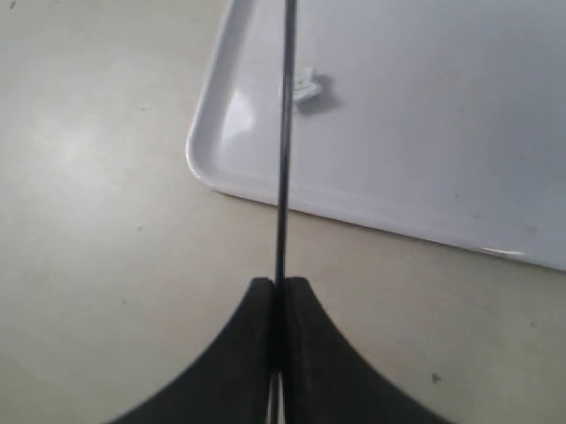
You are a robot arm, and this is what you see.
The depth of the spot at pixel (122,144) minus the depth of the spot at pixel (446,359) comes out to 90 mm.
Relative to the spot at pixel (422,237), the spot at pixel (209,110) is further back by 62 mm.
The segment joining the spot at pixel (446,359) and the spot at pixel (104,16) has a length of 349 mm.
